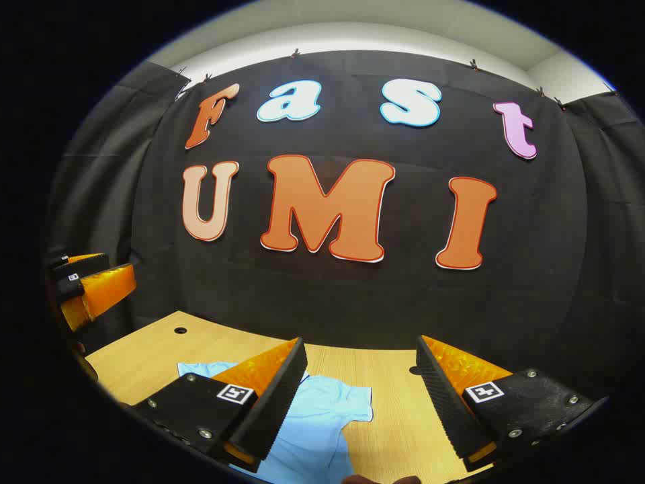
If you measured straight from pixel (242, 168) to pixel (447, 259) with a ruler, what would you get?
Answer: The distance separating pixel (242, 168) and pixel (447, 259) is roughly 687 mm.
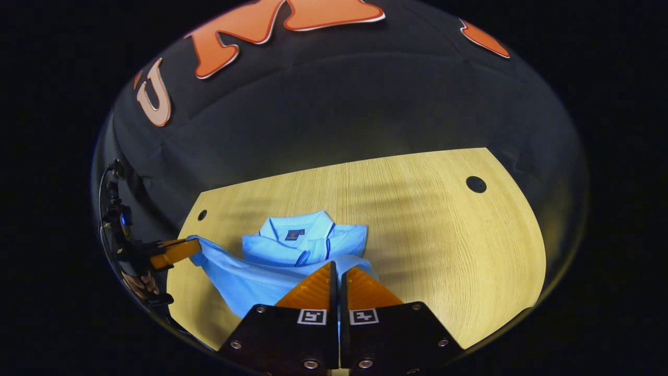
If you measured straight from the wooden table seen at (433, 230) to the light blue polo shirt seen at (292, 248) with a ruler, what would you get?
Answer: The distance separating the wooden table seen at (433, 230) and the light blue polo shirt seen at (292, 248) is roughly 257 mm.
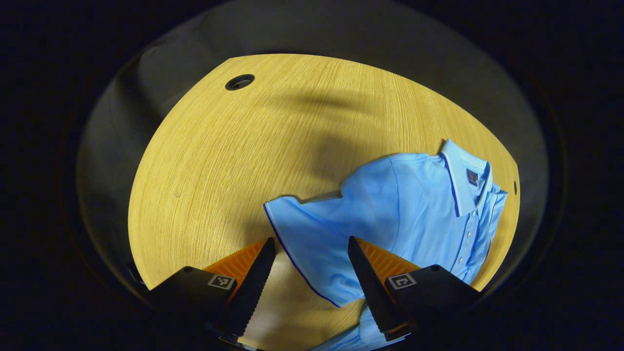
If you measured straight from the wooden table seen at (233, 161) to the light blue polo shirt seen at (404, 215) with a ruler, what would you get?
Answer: The distance separating the wooden table seen at (233, 161) and the light blue polo shirt seen at (404, 215) is roughly 197 mm.
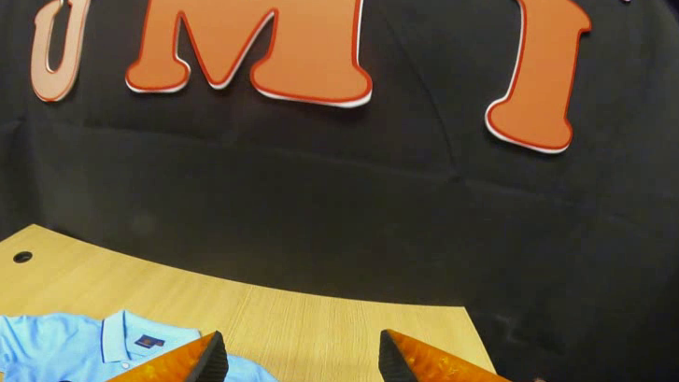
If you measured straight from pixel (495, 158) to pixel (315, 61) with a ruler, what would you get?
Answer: The distance separating pixel (495, 158) and pixel (315, 61) is roughly 263 mm.
